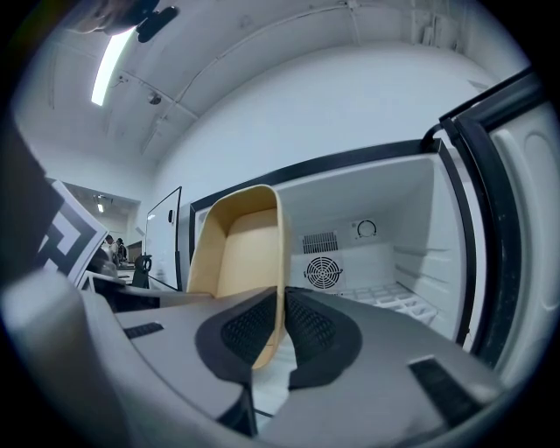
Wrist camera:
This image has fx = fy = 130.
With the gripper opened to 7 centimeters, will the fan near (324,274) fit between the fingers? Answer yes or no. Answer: no
